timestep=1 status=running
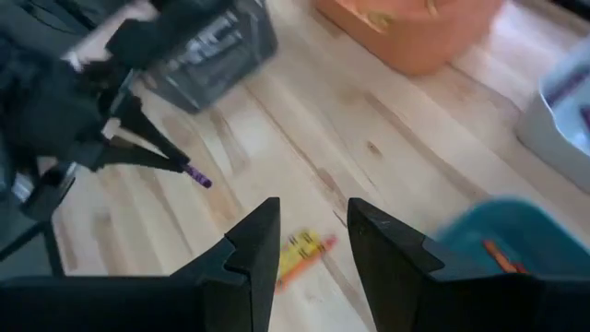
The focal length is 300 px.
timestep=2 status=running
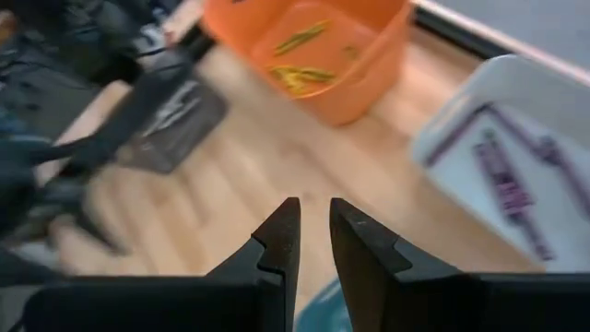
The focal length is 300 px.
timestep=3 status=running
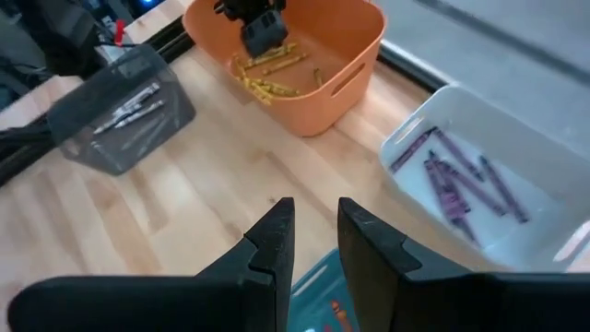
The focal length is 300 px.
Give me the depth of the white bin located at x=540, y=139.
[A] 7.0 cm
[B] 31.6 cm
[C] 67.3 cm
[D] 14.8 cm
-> [B]
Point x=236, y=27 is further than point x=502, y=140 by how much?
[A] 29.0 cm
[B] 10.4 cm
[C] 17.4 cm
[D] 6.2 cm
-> [C]
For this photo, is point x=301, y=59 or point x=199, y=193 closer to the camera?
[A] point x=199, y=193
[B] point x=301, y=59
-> [A]
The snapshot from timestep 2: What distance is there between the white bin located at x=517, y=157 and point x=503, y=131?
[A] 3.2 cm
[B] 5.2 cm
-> [A]
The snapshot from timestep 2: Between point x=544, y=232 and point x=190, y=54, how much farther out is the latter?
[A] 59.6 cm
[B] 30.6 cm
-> [B]
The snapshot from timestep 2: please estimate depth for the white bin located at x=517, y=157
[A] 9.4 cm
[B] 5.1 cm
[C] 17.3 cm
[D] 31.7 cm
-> [D]
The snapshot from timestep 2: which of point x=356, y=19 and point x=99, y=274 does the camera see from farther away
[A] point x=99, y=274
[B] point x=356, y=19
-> [A]
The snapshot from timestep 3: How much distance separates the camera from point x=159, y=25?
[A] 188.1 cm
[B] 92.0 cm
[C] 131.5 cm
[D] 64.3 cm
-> [D]
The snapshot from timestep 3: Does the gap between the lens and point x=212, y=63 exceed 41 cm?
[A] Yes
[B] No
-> [A]
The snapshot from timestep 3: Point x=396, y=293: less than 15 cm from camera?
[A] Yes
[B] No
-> [A]
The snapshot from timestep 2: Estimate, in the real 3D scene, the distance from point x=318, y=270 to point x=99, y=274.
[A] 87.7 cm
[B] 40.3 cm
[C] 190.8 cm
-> [B]
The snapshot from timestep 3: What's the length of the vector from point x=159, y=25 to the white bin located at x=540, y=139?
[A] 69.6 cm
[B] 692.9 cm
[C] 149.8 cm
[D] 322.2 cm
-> [A]
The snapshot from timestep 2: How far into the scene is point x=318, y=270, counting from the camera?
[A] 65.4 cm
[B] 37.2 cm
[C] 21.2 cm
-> [B]
